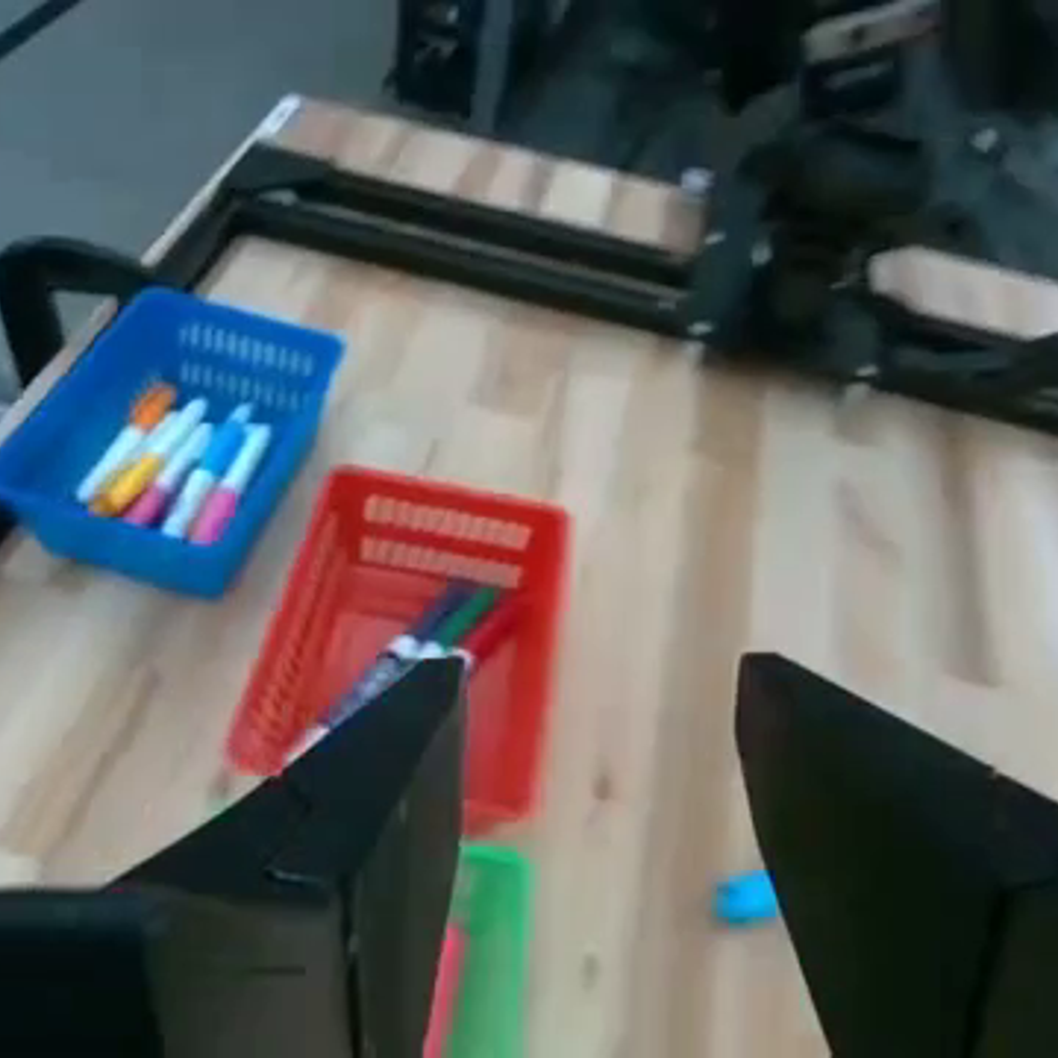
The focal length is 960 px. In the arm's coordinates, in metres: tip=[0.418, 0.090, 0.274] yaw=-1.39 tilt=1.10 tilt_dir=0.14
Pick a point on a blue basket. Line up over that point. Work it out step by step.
Blue basket: at (227, 354)
Going straight down, the gripper lands: below the image
Offset right in the image: about -0.152 m
Offset up in the image: about 0.358 m
Image right, in the arm's axes = (cos(yaw), sin(yaw)) = (cos(-1.39), sin(-1.39)) = (0.180, -0.984)
Image up, in the arm's axes = (-sin(yaw), cos(yaw)) = (0.984, 0.180)
Move = offset right * image right + offset up * image up = -0.152 * (0.180, -0.984) + 0.358 * (0.984, 0.180) = (0.325, 0.214) m
New position = tip + move = (0.418, 0.090) + (0.325, 0.214) = (0.743, 0.304) m
Length of the move = sqrt(0.325^2 + 0.214^2) = 0.389 m
Lined up already (within 0.02 m)? 0.389 >= 0.02, so no
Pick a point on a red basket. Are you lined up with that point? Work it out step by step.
Red basket: at (409, 533)
Going straight down, the gripper lands: below the image
Offset right in the image: about -0.046 m
Offset up in the image: about 0.250 m
Image right, in the arm's axes = (cos(yaw), sin(yaw)) = (cos(-1.39), sin(-1.39)) = (0.180, -0.984)
Image up, in the arm's axes = (-sin(yaw), cos(yaw)) = (0.984, 0.180)
Move = offset right * image right + offset up * image up = -0.046 * (0.180, -0.984) + 0.250 * (0.984, 0.180) = (0.238, 0.090) m
New position = tip + move = (0.418, 0.090) + (0.238, 0.090) = (0.656, 0.180) m
Length of the move = sqrt(0.238^2 + 0.090^2) = 0.254 m
Lined up (within 0.02 m)? 0.254 >= 0.02, so no
